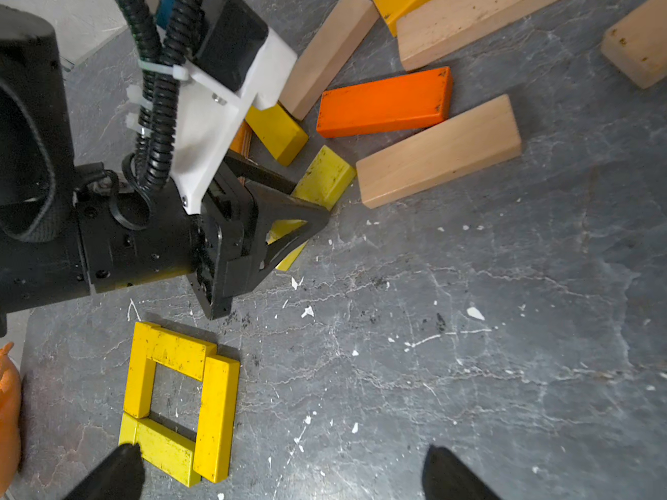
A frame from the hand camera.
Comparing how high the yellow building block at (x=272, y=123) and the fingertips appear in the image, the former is higher.
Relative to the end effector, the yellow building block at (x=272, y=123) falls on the left.
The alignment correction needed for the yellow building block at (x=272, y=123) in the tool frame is 0.6 inches to the left and 2.4 inches up.
